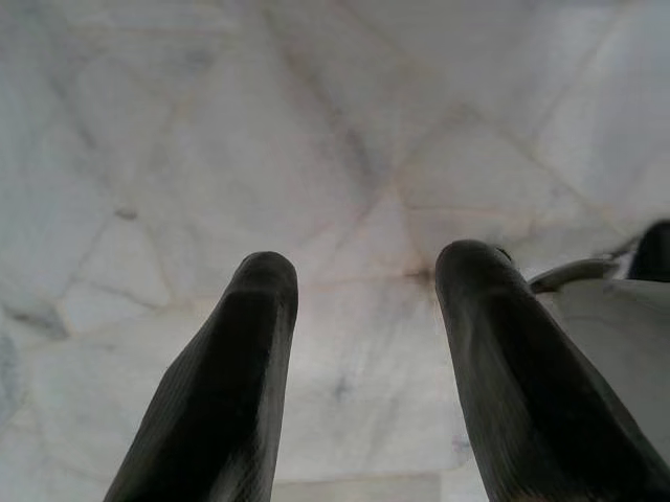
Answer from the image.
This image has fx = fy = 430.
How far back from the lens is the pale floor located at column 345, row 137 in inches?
24.1 in
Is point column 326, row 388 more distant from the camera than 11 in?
yes
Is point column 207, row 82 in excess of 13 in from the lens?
yes
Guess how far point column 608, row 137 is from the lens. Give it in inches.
22.9 in
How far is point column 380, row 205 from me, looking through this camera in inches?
24.4 in
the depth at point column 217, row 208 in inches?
25.4 in
